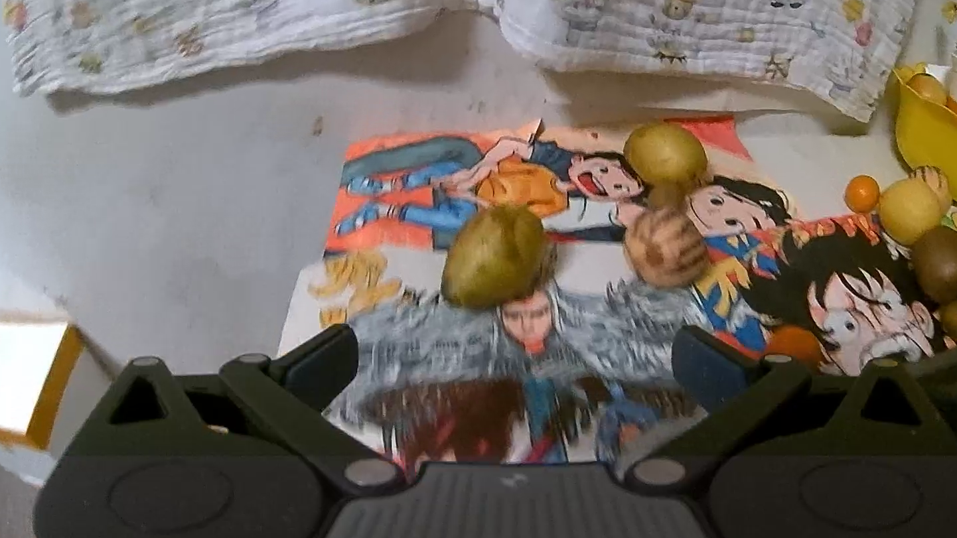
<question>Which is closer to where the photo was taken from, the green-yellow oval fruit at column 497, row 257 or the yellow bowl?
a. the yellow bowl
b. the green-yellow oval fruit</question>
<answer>b</answer>
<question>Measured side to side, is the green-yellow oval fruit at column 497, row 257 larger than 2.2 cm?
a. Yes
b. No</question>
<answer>a</answer>
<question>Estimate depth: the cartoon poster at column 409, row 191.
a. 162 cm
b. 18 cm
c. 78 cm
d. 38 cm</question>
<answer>d</answer>
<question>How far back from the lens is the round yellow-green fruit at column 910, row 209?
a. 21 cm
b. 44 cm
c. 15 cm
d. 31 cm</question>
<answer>d</answer>
